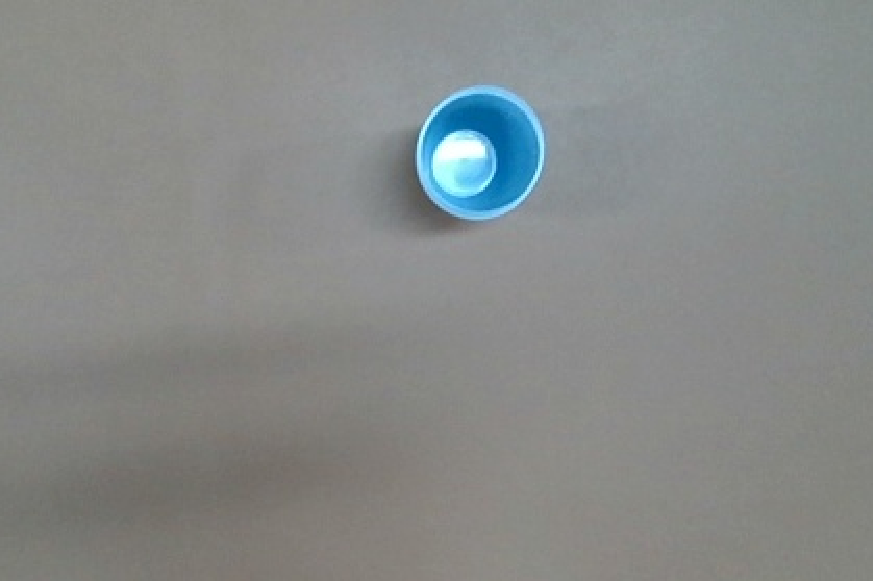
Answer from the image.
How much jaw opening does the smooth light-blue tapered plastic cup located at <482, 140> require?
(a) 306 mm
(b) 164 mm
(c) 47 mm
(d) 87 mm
d
